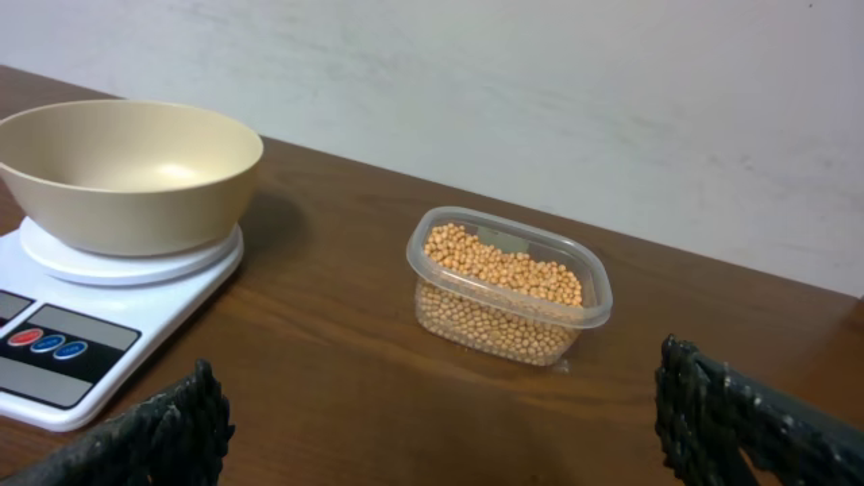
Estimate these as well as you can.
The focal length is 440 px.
fingertips to the small white rectangular kitchen scale at (95, 308) under 50 cm?
(A) Yes
(B) No
Answer: A
Can you see if the bowl at (127, 173) is left of the fingertips?
(A) Yes
(B) No
Answer: A
Would the hand remain short of the bowl at (127, 173) following a 40 cm forward move along its axis?
(A) Yes
(B) No
Answer: B
